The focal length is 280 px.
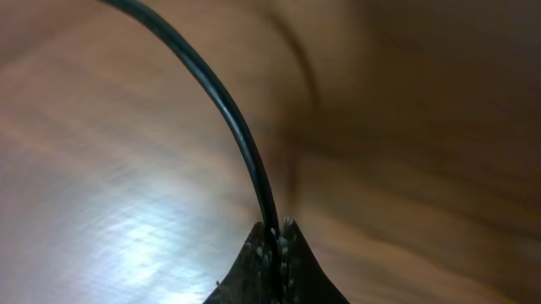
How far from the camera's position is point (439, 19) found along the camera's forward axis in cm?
14.2

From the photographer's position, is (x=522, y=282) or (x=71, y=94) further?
(x=522, y=282)

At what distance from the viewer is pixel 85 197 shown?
0.447 feet

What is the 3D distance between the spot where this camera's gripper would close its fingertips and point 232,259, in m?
0.057

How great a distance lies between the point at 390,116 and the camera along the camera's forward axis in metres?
0.144

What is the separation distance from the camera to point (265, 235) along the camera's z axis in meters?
0.082

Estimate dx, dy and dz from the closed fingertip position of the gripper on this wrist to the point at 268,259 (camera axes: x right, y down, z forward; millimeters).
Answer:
(0, -7, -26)

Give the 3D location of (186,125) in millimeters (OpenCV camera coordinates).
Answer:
(-41, -13, 137)

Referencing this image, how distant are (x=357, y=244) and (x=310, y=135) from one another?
0.213 ft

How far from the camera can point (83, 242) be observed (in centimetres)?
13.8

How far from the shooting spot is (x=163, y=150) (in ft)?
0.450

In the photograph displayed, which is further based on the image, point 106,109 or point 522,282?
point 522,282

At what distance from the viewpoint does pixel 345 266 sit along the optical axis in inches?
5.86

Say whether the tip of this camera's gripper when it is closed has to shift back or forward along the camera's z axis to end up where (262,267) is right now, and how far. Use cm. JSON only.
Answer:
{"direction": "back", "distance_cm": 3.0}

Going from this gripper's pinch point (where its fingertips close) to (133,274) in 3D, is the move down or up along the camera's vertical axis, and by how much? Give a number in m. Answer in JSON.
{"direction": "down", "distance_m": 0.030}

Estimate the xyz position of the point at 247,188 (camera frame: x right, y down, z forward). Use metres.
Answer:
(-0.011, 0.020, 0.141)

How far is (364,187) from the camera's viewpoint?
5.76 inches

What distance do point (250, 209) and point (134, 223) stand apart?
0.059 m

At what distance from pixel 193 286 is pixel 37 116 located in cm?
11.5

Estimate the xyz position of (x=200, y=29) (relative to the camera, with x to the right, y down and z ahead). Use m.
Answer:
(-0.033, -0.059, 0.134)

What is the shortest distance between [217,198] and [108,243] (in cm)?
6.0

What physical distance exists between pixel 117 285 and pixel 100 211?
0.132ft

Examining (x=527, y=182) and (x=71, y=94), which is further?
(x=527, y=182)

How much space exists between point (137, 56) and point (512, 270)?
0.236 m

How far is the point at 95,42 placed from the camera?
131mm
